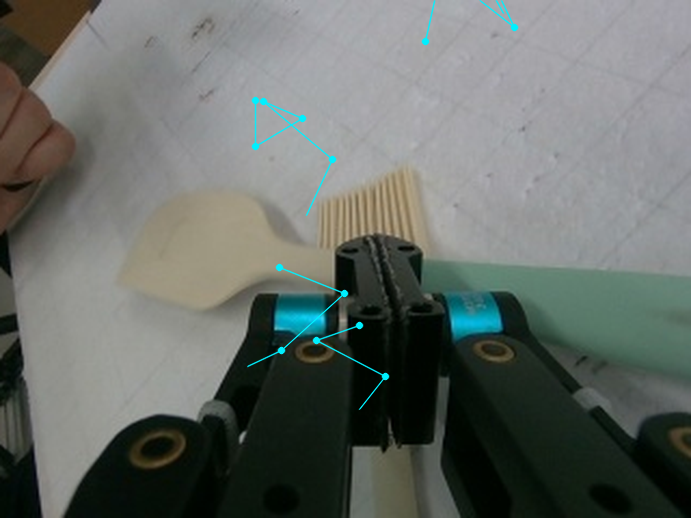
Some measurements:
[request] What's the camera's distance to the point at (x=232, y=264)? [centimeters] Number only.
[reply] 14.5
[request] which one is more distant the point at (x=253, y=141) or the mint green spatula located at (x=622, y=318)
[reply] point at (x=253, y=141)
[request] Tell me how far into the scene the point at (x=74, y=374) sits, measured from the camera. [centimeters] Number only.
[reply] 18.4
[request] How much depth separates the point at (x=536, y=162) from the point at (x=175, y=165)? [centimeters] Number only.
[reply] 8.7
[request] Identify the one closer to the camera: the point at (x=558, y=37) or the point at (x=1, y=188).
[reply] point at (x=558, y=37)
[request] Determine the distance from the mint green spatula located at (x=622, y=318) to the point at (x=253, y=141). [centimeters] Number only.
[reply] 13.9
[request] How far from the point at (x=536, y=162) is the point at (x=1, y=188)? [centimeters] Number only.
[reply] 24.5
